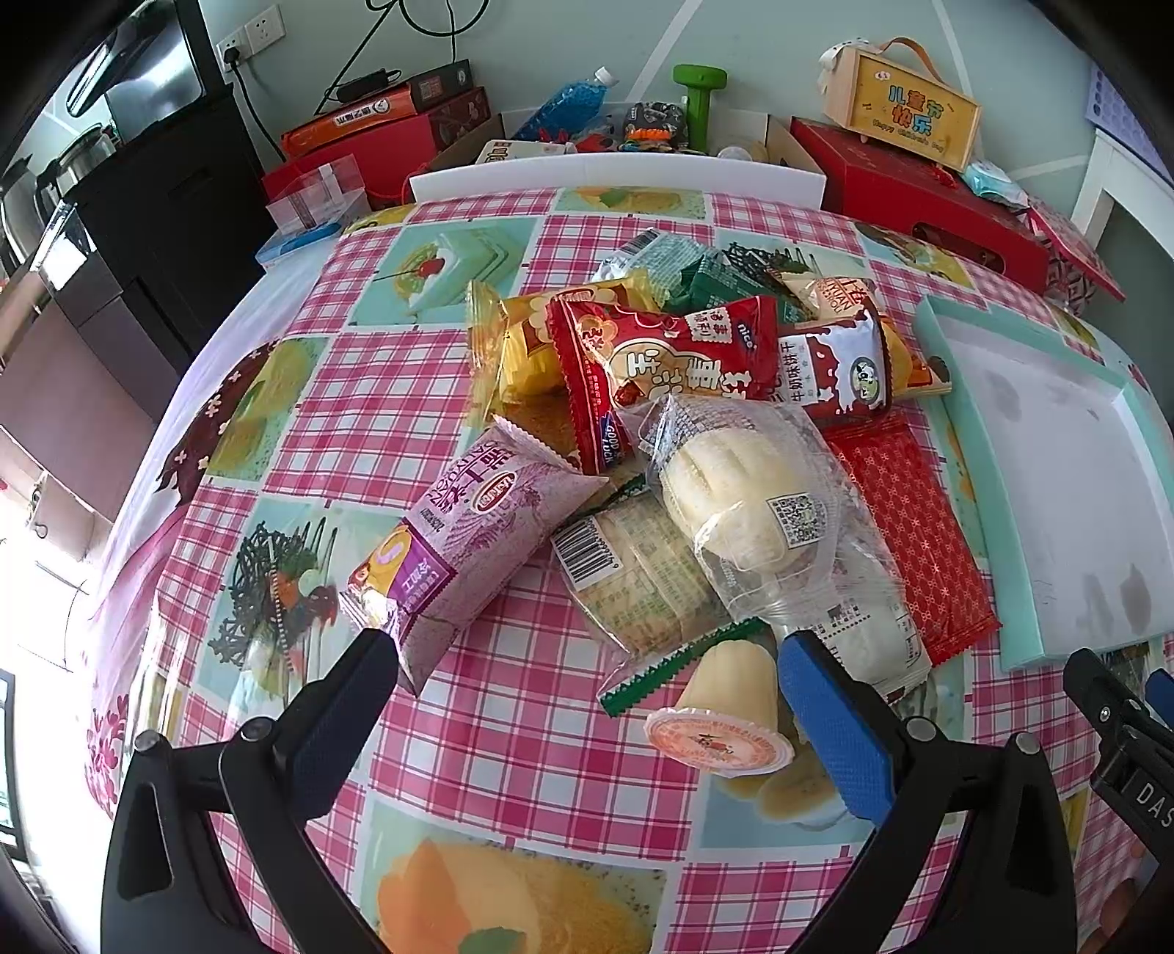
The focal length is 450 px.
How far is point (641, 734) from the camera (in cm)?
14.5
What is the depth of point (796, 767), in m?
0.132
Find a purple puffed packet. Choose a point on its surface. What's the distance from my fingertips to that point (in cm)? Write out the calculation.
Where the fingertips would meet: at (584, 622), depth: about 13.1 cm
Purple puffed packet: at (454, 551), depth: about 14.2 cm
Ahead = object depth - fingertip depth = 14.2 - 13.1 = 1.1 cm
Right of the fingertips: about -4.2 cm
Down from the fingertips: about -2.0 cm
Straight-line distance = sqrt(ahead^2 + right^2 + down^2) = sqrt(1.1^2 + (-4.2)^2 + (-2.0)^2) = 4.8 cm
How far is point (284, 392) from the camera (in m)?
0.248
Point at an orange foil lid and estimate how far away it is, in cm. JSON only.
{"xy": [719, 743], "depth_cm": 11.6}
